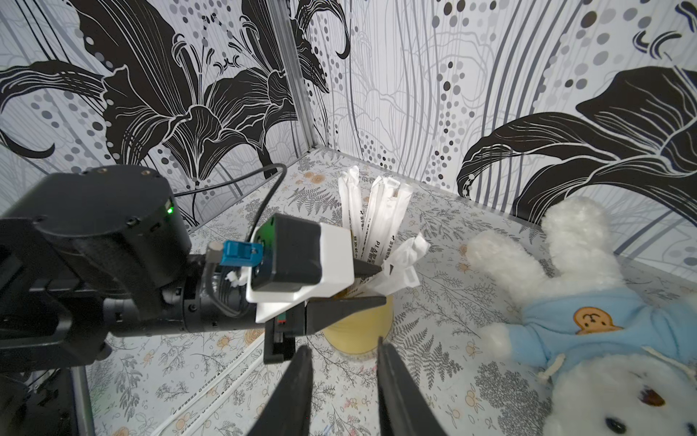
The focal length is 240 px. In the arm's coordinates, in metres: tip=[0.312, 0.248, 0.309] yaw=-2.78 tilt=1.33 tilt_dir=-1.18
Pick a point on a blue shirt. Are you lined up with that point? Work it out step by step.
Blue shirt: pixel (586, 326)
Going straight down, the gripper lands: below the image
Offset right in the image ≈ 0.240 m
Offset up in the image ≈ 0.094 m
Image right, in the arm's axes = (cos(yaw), sin(yaw)) = (cos(-2.78), sin(-2.78)) = (-0.935, -0.354)
Image up, in the arm's axes = (-sin(yaw), cos(yaw)) = (0.354, -0.935)
Move = offset right × image right + offset up × image up = 0.240 × (-0.935, -0.354) + 0.094 × (0.354, -0.935) = (-0.191, -0.173) m
New position = tip + move = (0.312, 0.248) + (-0.191, -0.173) = (0.121, 0.075) m
Distance to move = √((-0.191)² + (-0.173)²) = 0.258 m
Lined up (within 0.02 m)? 0.258 ≥ 0.02, so no
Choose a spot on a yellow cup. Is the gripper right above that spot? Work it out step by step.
Yellow cup: pixel (359, 338)
Going straight down, the gripper lands: below the image
Offset right in the image ≈ -0.012 m
Offset up in the image ≈ 0.098 m
Image right, in the arm's axes = (cos(yaw), sin(yaw)) = (cos(-2.78), sin(-2.78)) = (-0.935, -0.354)
Image up, in the arm's axes = (-sin(yaw), cos(yaw)) = (0.354, -0.935)
Move = offset right × image right + offset up × image up = -0.012 × (-0.935, -0.354) + 0.098 × (0.354, -0.935) = (0.046, -0.087) m
New position = tip + move = (0.312, 0.248) + (0.046, -0.087) = (0.358, 0.161) m
Distance to move = √(0.046² + (-0.087)²) = 0.098 m
Lined up (within 0.02 m)? 0.098 ≥ 0.02, so no
